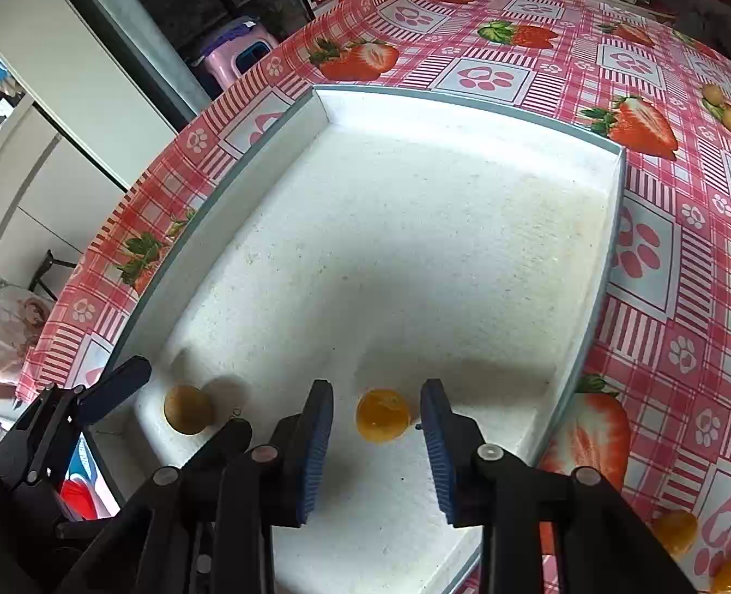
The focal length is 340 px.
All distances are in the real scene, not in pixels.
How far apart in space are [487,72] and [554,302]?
213 mm

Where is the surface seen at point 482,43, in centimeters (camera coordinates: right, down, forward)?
(11.4, -25.5, 24.9)

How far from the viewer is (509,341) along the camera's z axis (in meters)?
0.13

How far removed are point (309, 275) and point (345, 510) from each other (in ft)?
0.39

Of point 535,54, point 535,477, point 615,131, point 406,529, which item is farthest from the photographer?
point 535,54

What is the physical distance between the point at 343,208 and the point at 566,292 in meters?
0.13

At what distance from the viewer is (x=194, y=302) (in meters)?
0.20

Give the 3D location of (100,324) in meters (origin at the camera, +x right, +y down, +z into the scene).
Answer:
(-0.199, 0.019, 0.192)

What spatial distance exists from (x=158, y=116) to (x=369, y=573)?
1.29 meters

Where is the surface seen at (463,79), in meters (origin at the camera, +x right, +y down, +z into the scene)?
(0.079, -0.179, 0.225)

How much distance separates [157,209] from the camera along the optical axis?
20.8 cm

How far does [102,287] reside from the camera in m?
0.19

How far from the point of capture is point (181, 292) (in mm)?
192

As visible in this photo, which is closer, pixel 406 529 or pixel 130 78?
pixel 406 529

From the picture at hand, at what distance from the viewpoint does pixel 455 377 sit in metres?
0.13

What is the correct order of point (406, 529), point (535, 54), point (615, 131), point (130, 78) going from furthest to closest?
point (130, 78), point (535, 54), point (615, 131), point (406, 529)

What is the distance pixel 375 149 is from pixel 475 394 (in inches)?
6.37

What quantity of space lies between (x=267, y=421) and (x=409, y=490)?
0.07 metres

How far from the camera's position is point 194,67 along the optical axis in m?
0.92

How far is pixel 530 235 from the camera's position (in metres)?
0.15

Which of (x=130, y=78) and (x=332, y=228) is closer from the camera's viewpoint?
(x=332, y=228)

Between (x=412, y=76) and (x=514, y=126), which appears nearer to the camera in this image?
(x=514, y=126)

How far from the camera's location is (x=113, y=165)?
0.86 meters
